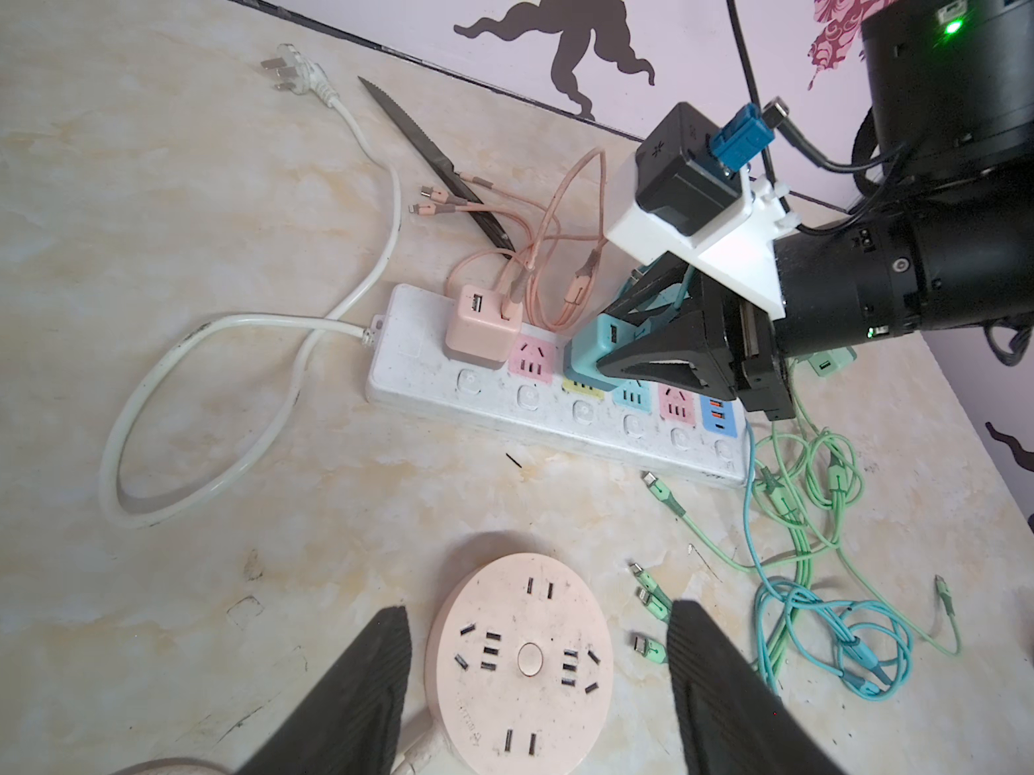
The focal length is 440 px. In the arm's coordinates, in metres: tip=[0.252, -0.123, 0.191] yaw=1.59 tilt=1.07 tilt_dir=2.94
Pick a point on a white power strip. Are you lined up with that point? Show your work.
White power strip: at (672, 431)
Where the gripper would land if it went straight down: (409, 656)
Error right in the picture ≈ 0.175 m
Error up in the picture ≈ 0.141 m
Picture right, in the arm's axes = (cos(yaw), sin(yaw)) = (cos(1.59), sin(1.59)) = (-0.019, 1.000)
Picture up, in the arm's axes = (-sin(yaw), cos(yaw)) = (-1.000, -0.019)
Move = error right · picture right + error up · picture up = 0.175 · (-0.019, 1.000) + 0.141 · (-1.000, -0.019) = (-0.144, 0.172) m
Goal = tip + move = (0.252, -0.123) + (-0.144, 0.172) = (0.108, 0.049) m
Distance to move = √((-0.144)² + 0.172²) = 0.224 m
Lined up (within 0.02 m)? 0.224 ≥ 0.02, so no
